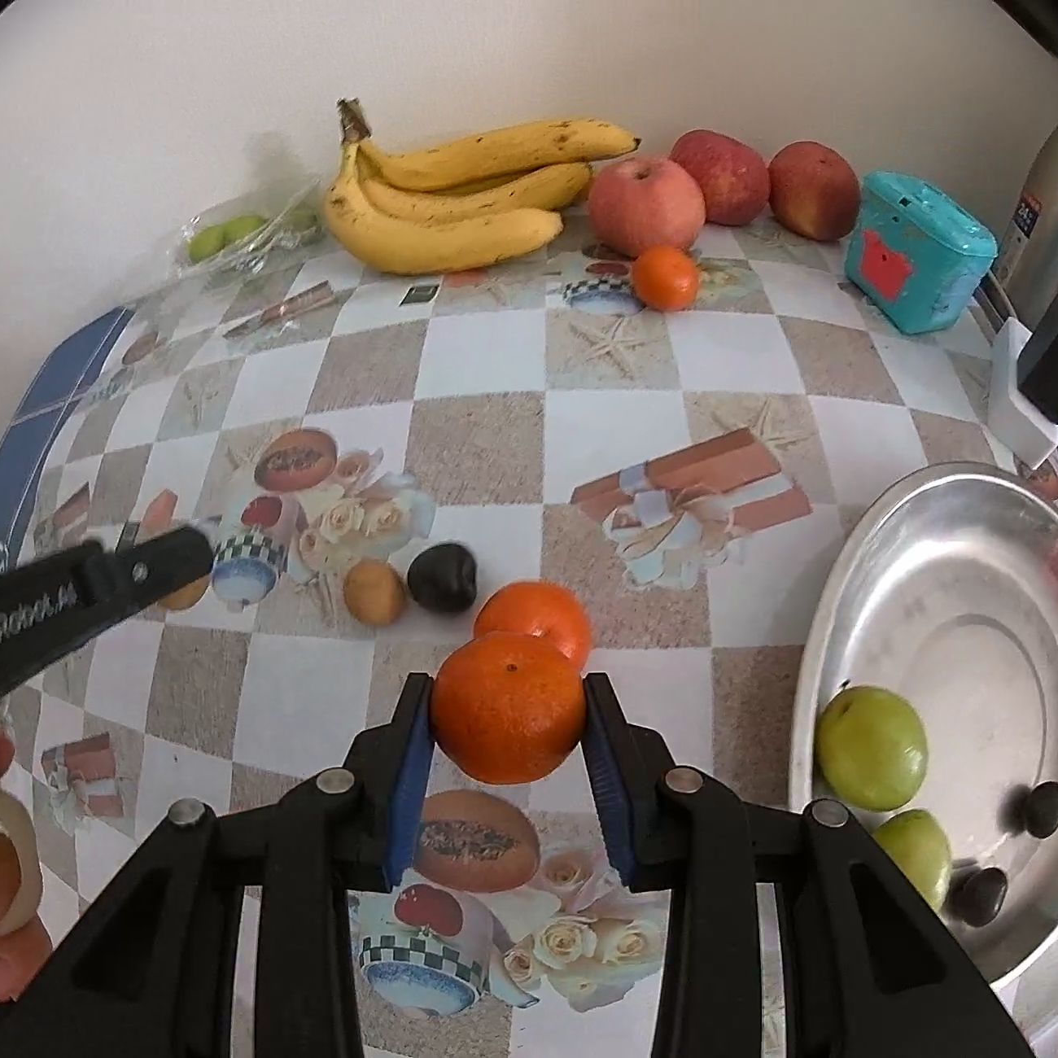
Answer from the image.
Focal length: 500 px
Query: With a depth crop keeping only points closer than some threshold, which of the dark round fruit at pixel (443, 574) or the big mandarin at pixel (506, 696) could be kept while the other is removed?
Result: the big mandarin
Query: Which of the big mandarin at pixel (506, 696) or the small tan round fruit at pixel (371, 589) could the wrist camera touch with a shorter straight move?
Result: the big mandarin
